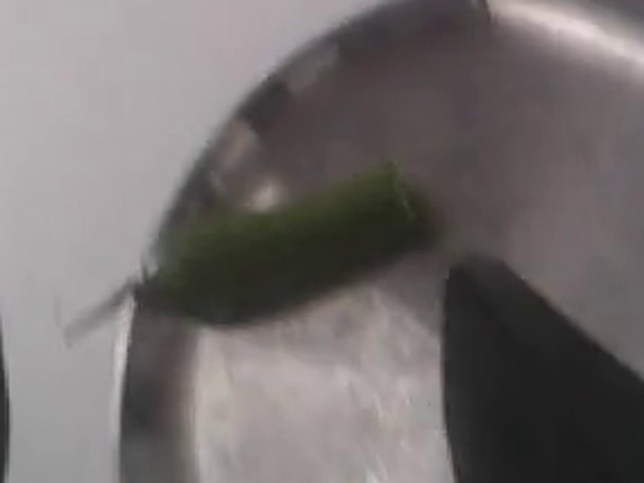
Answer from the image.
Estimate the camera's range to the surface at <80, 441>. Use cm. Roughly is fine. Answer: 43 centimetres
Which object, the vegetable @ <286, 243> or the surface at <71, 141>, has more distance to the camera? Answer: the surface at <71, 141>
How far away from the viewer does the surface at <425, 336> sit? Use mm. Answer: 371 millimetres
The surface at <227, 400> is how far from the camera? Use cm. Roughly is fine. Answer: 40 centimetres
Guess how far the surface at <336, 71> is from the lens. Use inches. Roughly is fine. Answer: 16 inches
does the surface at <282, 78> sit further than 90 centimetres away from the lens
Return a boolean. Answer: false
